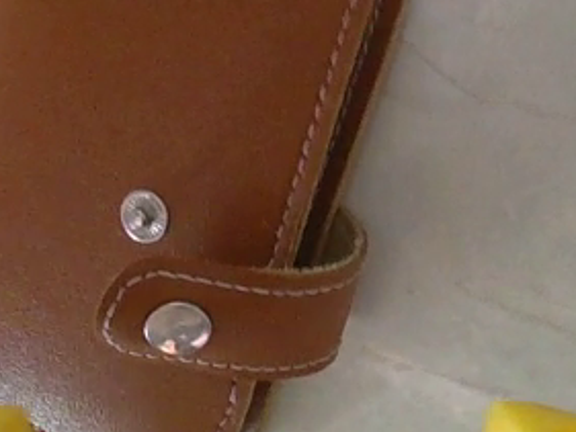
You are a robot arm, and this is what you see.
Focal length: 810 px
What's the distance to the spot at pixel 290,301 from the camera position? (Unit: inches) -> 4.9 inches.
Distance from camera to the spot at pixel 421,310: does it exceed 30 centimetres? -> Nope.
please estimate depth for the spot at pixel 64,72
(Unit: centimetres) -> 13.7 centimetres.
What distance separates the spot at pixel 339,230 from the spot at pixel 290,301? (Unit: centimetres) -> 2.1 centimetres.
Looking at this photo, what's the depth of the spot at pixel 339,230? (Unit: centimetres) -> 14.0 centimetres.
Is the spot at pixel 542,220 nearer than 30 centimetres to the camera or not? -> Yep.
